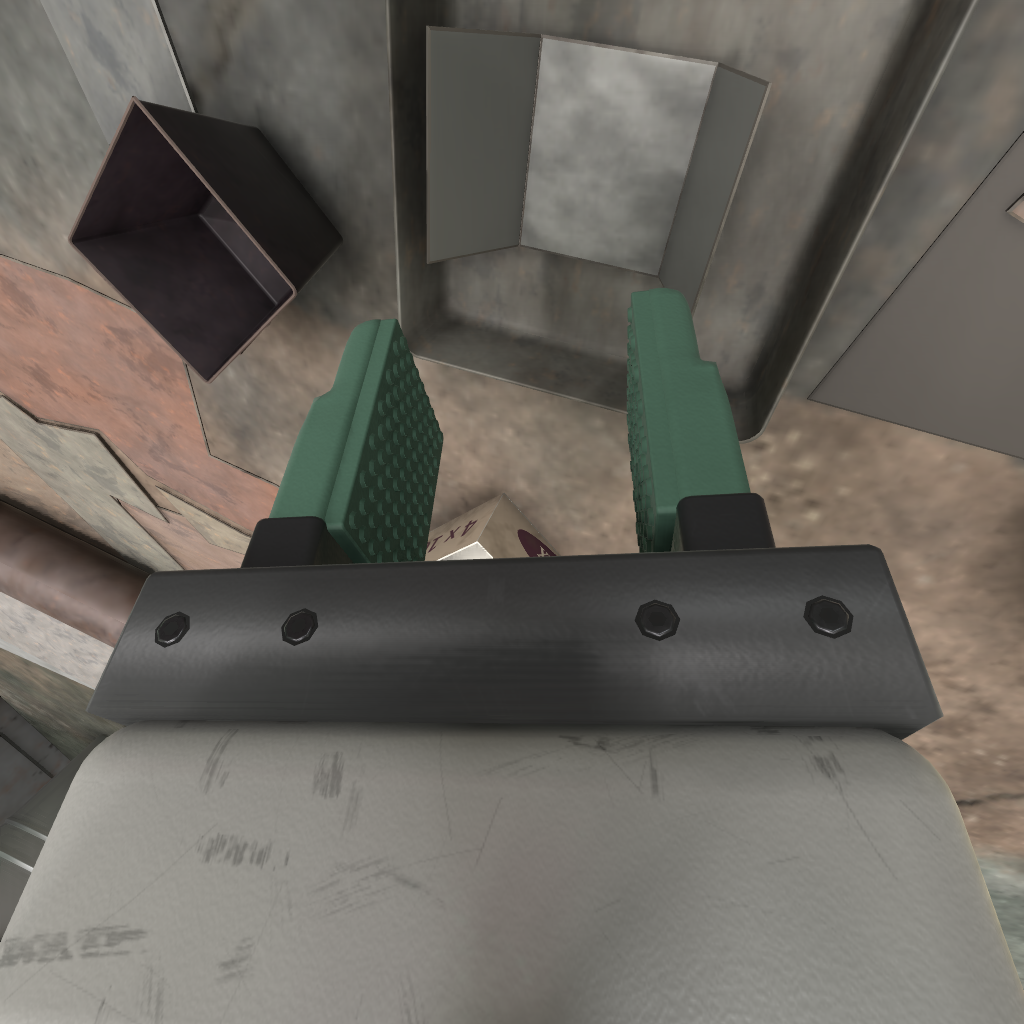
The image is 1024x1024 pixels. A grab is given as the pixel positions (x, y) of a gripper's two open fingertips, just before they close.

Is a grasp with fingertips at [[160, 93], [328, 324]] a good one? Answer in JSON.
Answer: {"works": true}

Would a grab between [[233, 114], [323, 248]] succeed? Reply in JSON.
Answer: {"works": false, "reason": "too_narrow"}

